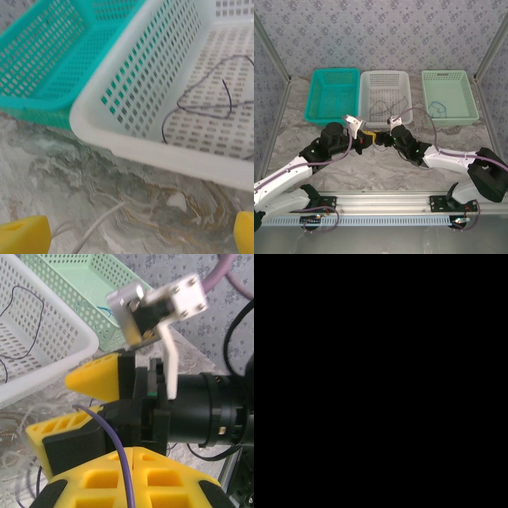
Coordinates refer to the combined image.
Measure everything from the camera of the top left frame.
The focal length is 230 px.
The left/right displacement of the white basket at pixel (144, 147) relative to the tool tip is 3 mm right.
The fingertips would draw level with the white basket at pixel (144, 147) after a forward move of 67 mm.
